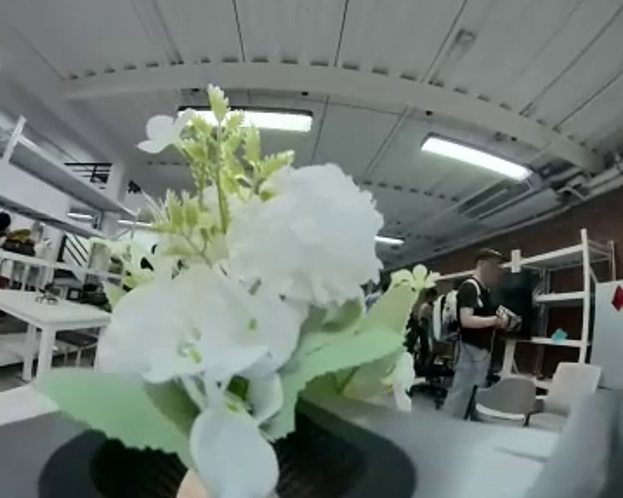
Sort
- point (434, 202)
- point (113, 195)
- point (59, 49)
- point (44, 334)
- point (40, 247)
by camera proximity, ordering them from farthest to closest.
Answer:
point (434, 202)
point (113, 195)
point (59, 49)
point (40, 247)
point (44, 334)

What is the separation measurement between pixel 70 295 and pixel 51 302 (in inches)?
48.14

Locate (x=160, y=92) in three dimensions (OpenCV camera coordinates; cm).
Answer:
(-143.1, -165.5, 215.3)

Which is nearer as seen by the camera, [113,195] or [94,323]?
[94,323]

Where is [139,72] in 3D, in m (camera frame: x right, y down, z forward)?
(-1.435, -1.677, 1.780)

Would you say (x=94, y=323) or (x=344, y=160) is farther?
(x=344, y=160)

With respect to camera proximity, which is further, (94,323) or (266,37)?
(266,37)

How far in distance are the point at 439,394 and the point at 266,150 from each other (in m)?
4.507

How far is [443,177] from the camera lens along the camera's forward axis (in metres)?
3.564

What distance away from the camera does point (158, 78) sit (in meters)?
1.804

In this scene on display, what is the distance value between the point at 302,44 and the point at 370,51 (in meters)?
0.516

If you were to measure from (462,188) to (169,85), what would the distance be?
3885mm

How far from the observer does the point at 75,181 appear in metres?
1.772

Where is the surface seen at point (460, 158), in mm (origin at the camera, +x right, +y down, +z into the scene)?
(1432, -828, 2427)

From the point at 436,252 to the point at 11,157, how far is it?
21.029ft

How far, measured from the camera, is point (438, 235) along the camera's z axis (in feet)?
17.504

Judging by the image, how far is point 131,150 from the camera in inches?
124.30

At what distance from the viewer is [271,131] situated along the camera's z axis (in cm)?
288.2

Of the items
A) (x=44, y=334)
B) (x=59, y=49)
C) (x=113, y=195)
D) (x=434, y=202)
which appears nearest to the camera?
(x=44, y=334)

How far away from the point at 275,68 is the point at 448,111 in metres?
1.460

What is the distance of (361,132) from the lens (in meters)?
2.849

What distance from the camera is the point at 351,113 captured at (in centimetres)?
255.9

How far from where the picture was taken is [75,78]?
168.2cm
